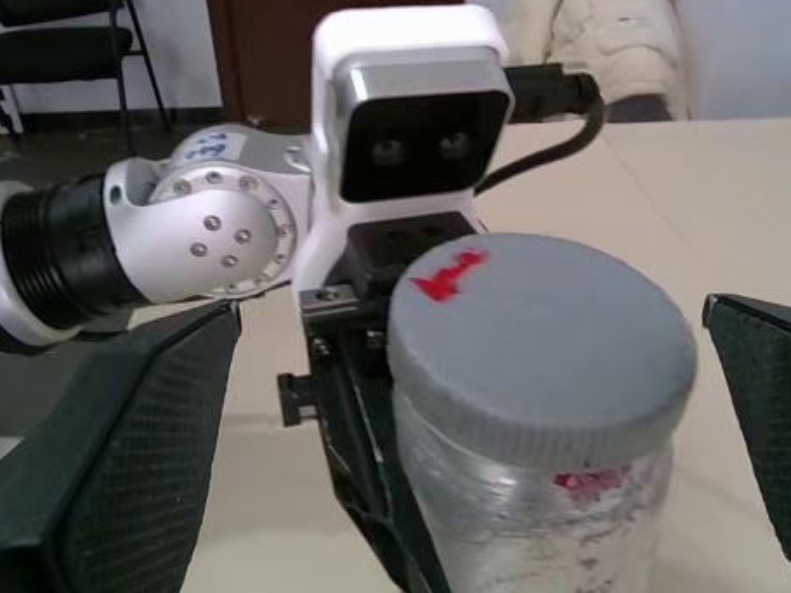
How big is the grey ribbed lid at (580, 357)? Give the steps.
Actual size ≈ 4.6 cm
Edge pixels: (389, 333), (692, 371)
Size in the image = √((692 - 389)² + (371 - 333)²) = 305 px
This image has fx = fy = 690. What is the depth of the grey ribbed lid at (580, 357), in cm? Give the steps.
Depth = focal length × actual size / size in the image = 690 × 4.6 / 305 = 10.4 cm
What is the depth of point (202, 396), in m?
0.09
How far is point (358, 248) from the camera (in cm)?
18.1
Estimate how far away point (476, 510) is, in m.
0.10
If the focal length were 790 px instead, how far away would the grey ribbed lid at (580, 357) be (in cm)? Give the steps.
Depth = focal length × actual size / size in the image = 790 × 4.6 / 305 = 11.9 cm
